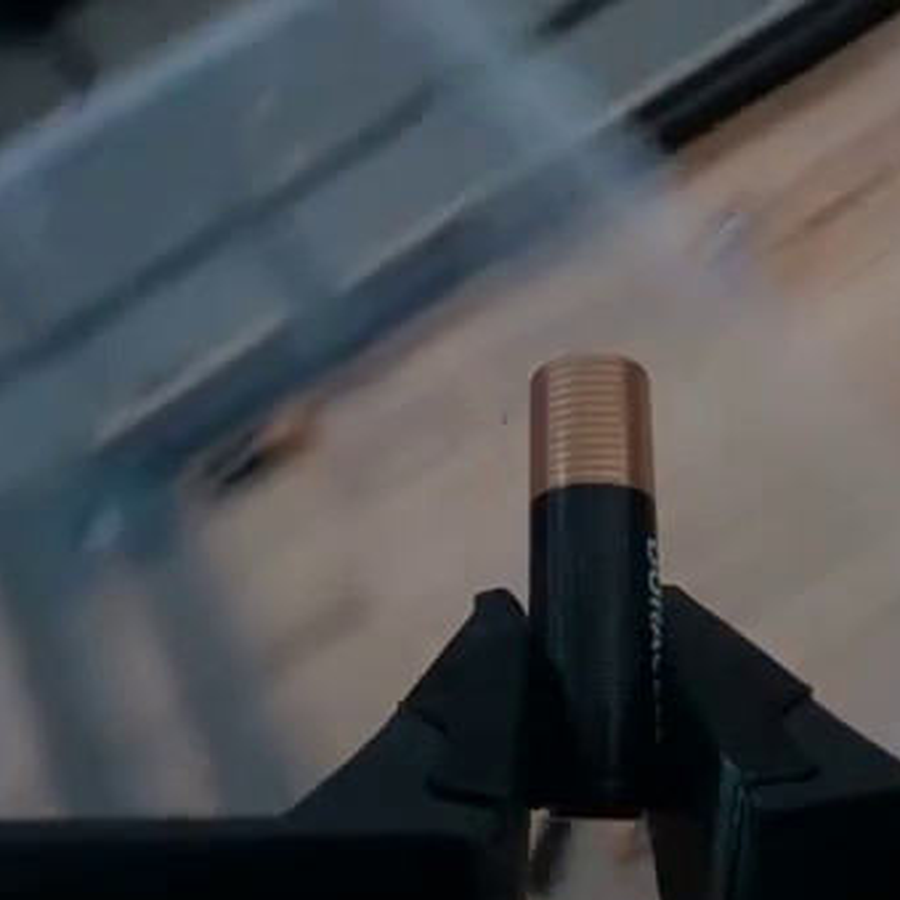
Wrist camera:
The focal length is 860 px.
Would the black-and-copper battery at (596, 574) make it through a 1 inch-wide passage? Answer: Yes
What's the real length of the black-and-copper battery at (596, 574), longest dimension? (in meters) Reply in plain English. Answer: In the real world, the longest dimension of the black-and-copper battery at (596, 574) is about 0.05 meters.
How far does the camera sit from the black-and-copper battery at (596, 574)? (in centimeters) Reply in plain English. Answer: From the viewpoint of this photo, the black-and-copper battery at (596, 574) is 9 centimeters away.
